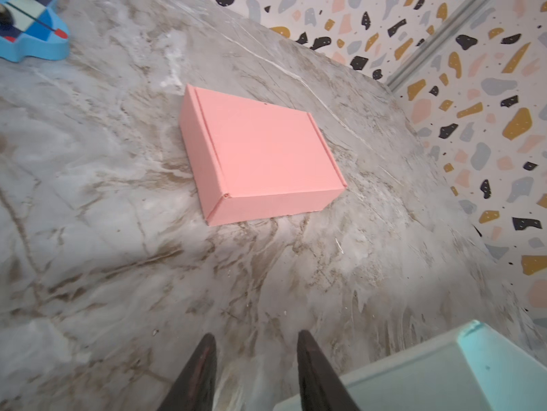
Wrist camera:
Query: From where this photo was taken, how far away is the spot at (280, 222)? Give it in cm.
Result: about 23.9 centimeters
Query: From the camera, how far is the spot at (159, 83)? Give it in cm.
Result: about 23.2 centimeters
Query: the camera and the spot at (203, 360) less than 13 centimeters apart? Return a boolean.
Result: true
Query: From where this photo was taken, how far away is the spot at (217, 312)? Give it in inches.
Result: about 6.5 inches
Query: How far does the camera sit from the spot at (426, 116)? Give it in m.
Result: about 0.705 meters
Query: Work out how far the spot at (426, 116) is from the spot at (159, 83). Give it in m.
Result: about 0.733 meters
